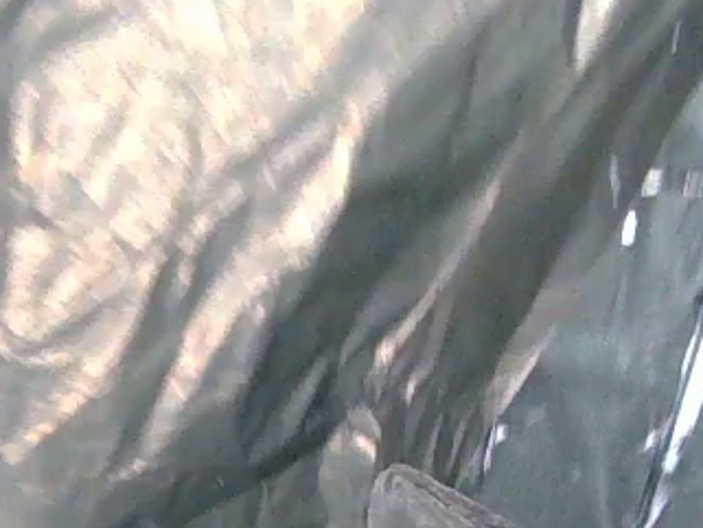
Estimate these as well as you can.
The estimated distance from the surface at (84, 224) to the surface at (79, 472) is 6.9cm.
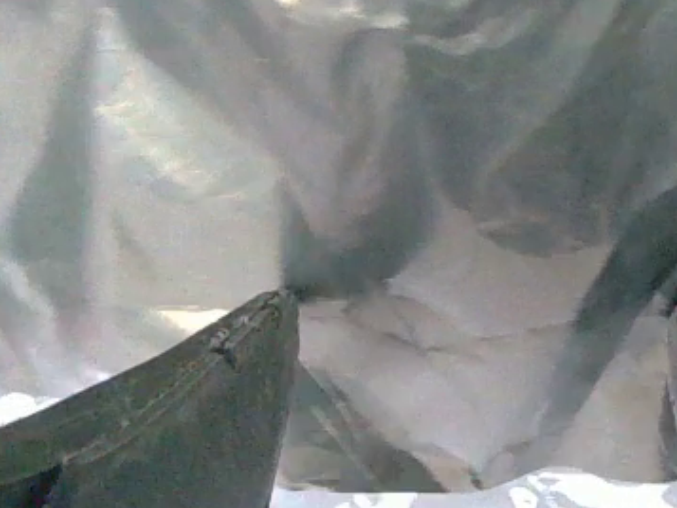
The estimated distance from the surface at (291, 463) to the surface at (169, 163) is 7.3cm.
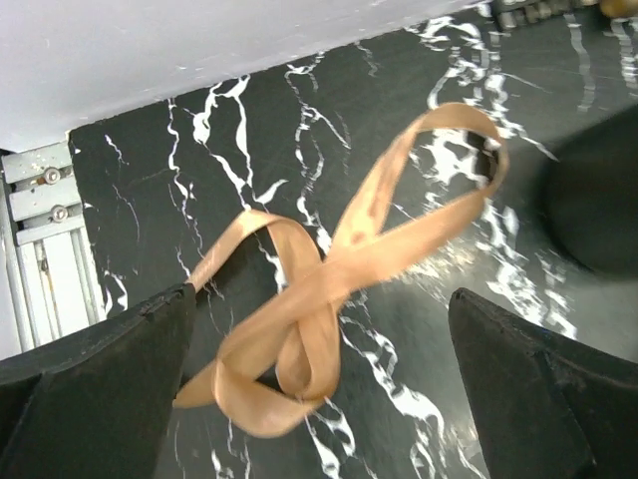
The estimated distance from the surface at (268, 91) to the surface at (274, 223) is 8.9cm.
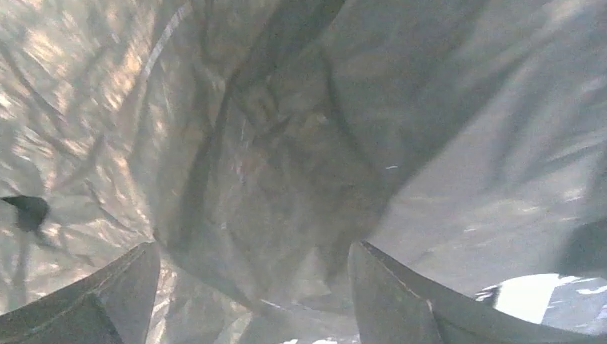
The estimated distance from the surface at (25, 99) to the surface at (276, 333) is 20.6cm.
